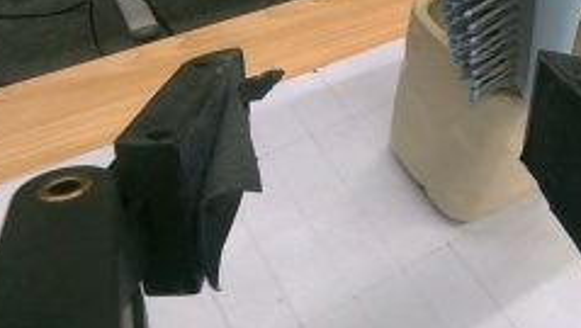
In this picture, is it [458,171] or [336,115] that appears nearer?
[458,171]

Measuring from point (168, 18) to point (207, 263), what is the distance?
4.682ft

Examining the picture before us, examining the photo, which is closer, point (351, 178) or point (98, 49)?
point (351, 178)

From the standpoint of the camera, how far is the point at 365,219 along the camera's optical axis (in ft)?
0.97

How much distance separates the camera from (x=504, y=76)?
18.2 centimetres

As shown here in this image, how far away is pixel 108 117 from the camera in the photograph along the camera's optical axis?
36.9 cm

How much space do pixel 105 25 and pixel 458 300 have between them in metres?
1.34

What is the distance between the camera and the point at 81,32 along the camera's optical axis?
139.3 centimetres

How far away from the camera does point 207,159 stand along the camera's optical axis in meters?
0.09

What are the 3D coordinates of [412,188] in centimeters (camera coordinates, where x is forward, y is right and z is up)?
(30.7, 7.2, -1.4)

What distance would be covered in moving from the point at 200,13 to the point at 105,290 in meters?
1.46

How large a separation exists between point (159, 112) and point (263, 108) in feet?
0.85

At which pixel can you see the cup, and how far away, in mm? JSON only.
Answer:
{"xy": [467, 149], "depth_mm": 238}

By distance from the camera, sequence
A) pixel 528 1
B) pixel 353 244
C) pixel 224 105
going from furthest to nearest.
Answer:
1. pixel 353 244
2. pixel 528 1
3. pixel 224 105

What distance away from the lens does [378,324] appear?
0.861 feet

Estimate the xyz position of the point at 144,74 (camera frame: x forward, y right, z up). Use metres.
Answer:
(0.392, -0.103, 0.065)

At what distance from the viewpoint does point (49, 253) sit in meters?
0.07

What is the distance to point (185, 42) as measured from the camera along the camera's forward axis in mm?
412
